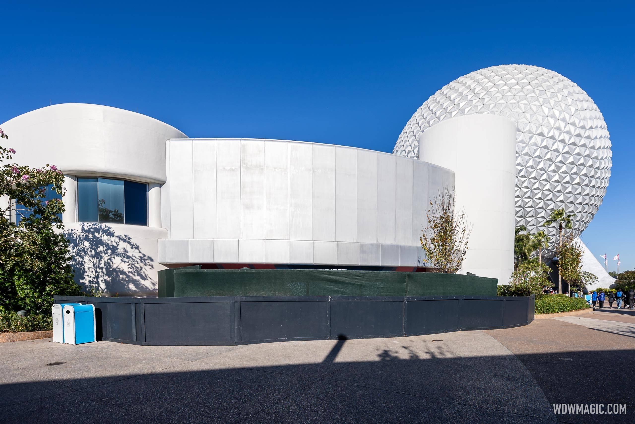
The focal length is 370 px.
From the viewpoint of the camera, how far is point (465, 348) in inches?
401

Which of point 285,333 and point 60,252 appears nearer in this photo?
point 285,333

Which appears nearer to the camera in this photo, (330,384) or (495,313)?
(330,384)

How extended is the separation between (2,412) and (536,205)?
4232 centimetres

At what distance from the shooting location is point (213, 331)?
1016 cm

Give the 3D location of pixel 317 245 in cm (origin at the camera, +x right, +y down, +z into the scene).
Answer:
(-2, 195, 2169)

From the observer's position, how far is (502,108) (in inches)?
1464

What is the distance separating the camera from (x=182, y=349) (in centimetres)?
973

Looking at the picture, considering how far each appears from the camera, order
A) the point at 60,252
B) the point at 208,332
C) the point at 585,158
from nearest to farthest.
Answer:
the point at 208,332
the point at 60,252
the point at 585,158

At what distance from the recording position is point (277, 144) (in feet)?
70.7

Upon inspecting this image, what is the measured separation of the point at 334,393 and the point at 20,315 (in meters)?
11.8

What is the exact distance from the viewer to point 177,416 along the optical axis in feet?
17.5

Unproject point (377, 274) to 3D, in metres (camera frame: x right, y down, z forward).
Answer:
(1.96, 2.01, 12.12)

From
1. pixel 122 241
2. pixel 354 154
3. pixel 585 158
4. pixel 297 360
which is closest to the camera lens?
pixel 297 360

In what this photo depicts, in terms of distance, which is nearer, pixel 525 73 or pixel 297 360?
pixel 297 360

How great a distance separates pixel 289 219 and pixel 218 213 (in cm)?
395

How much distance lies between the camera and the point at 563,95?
3875cm

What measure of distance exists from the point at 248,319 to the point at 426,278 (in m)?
6.33

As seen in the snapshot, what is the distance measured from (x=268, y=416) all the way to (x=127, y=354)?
5.57m

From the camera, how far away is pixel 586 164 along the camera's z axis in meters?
38.6

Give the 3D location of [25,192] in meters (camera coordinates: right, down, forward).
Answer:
(-10.59, -0.72, 13.58)

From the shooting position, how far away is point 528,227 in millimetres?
39750

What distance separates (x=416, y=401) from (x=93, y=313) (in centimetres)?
956
